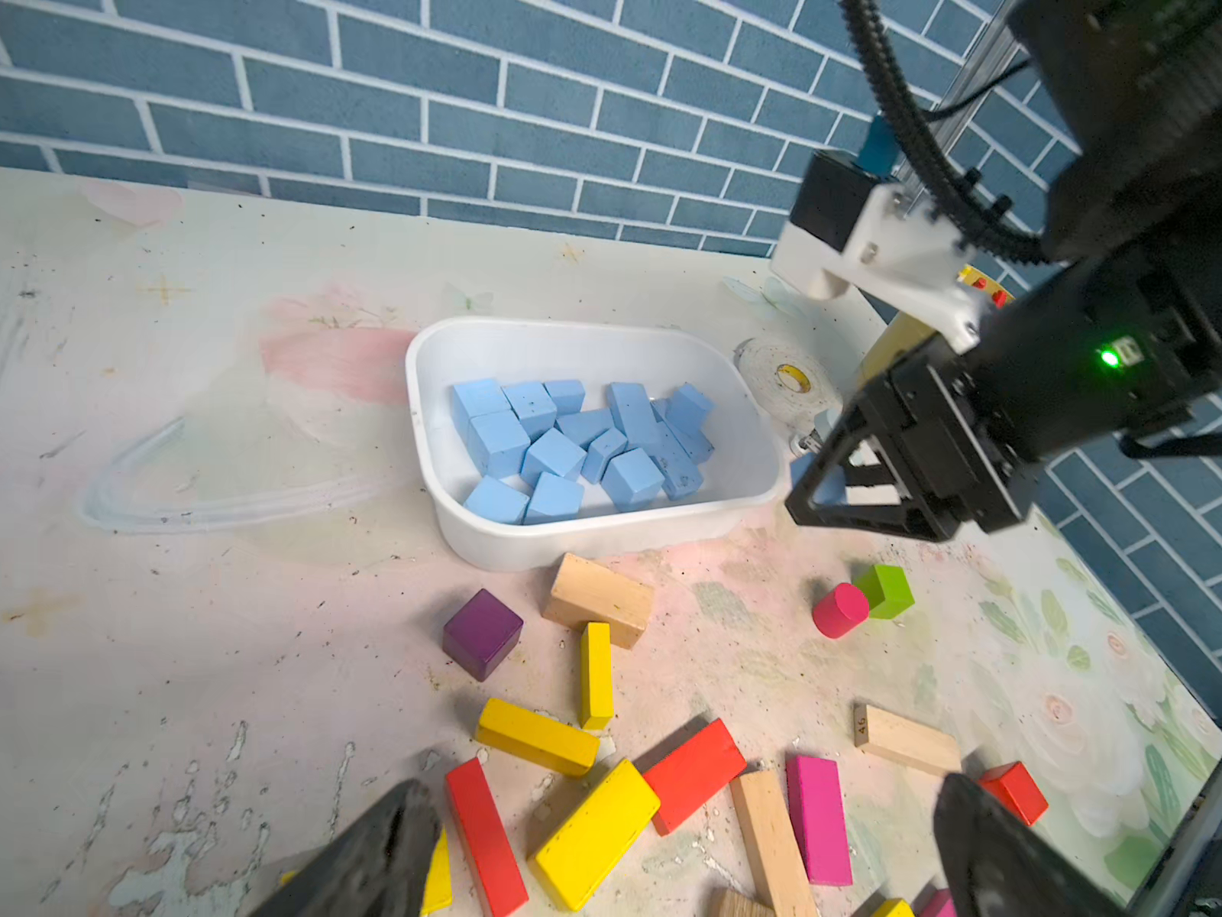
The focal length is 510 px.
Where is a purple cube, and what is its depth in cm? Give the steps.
Pixel: (481, 632)
Edges: (456, 613), (506, 655)
Size in pixels = √((506 − 456)² + (655 − 613)²) = 65 px
True size ≈ 3.3 cm
Distance from the camera = focal length × true size ÷ size in pixels = 510 × 3.3 ÷ 65 = 25.9 cm
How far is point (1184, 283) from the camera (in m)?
0.13
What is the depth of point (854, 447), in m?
0.21
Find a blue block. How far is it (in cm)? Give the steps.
Pixel: (496, 501)
Edges: (474, 490), (524, 515)
Size in pixels = √((524 − 474)² + (515 − 490)²) = 56 px
True size ≈ 3.3 cm
Distance from the camera = focal length × true size ÷ size in pixels = 510 × 3.3 ÷ 56 = 30.1 cm
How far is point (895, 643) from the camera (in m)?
0.41
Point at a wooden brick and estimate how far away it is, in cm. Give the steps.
Pixel: (593, 594)
Edges: (553, 584), (647, 619)
Size in pixels = √((647 − 553)² + (619 − 584)²) = 100 px
True size ≈ 5.8 cm
Distance from the camera = focal length × true size ÷ size in pixels = 510 × 5.8 ÷ 100 = 29.6 cm
